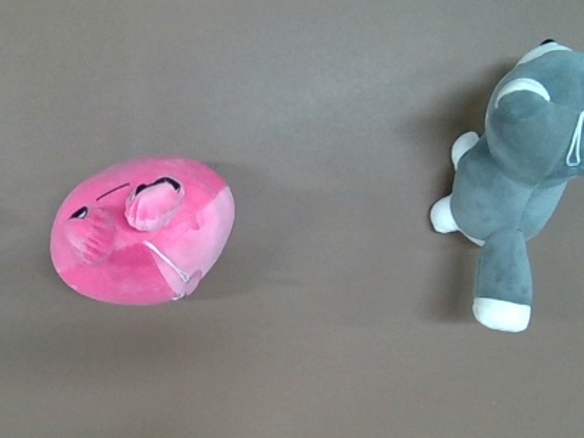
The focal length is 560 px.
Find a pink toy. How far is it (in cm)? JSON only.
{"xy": [142, 229], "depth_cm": 46.2}
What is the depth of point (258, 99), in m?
0.610
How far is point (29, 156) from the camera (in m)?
0.632
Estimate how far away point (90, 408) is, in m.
0.692
